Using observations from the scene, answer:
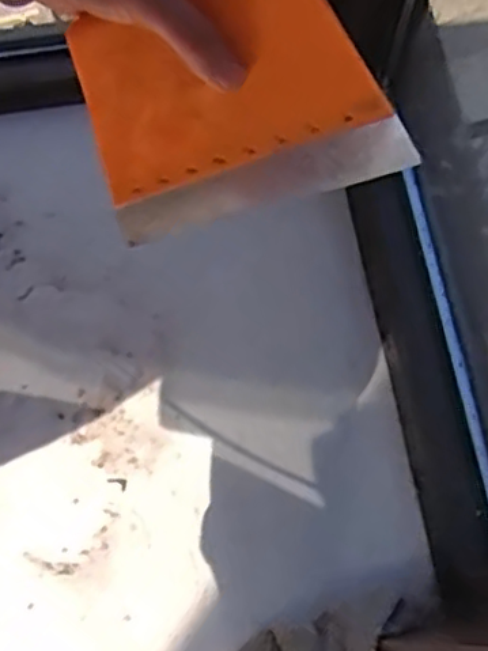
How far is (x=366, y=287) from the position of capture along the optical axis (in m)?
0.62

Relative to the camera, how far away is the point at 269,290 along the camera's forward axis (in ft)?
2.03

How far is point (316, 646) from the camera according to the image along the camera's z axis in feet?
1.65

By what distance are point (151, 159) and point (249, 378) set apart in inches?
8.68

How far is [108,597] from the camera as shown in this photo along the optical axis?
21.43 inches

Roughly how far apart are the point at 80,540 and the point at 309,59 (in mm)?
358

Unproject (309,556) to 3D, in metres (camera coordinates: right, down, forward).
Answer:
(0.044, 0.156, 0.549)

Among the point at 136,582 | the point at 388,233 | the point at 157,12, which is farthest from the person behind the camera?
the point at 388,233

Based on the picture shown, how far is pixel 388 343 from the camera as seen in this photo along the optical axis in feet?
2.00

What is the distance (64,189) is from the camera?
650mm

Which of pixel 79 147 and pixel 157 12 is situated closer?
pixel 157 12

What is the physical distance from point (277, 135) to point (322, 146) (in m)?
0.02

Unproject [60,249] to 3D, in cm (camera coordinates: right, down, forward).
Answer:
(-14.6, -6.1, 63.8)

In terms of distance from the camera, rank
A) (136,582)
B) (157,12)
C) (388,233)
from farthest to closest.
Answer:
(388,233) > (136,582) > (157,12)

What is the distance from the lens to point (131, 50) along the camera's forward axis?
39.6 centimetres

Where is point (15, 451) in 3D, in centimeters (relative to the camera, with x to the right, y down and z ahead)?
(-16.5, 9.1, 57.9)

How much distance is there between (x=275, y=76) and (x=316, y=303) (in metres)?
0.25

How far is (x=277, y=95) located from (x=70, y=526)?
13.14 inches

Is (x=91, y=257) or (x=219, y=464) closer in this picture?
(x=219, y=464)

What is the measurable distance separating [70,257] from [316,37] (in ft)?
1.07

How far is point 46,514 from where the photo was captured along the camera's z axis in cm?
56.2

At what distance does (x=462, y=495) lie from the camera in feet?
1.80
